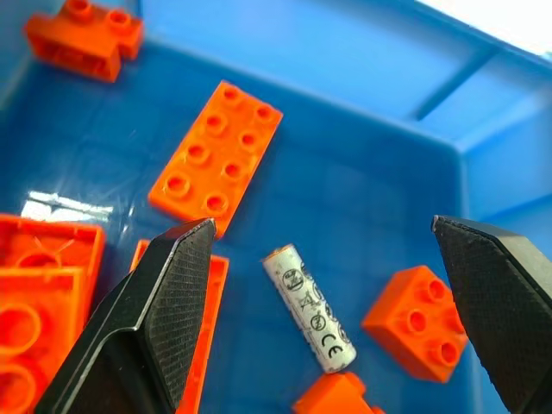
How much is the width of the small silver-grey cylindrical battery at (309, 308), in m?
The small silver-grey cylindrical battery at (309, 308) has a width of 0.013 m.
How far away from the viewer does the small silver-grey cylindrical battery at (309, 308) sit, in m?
In camera coordinates, the small silver-grey cylindrical battery at (309, 308) has a depth of 0.121 m.
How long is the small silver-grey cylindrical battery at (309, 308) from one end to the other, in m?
The estimate for the length of the small silver-grey cylindrical battery at (309, 308) is 0.047 m.
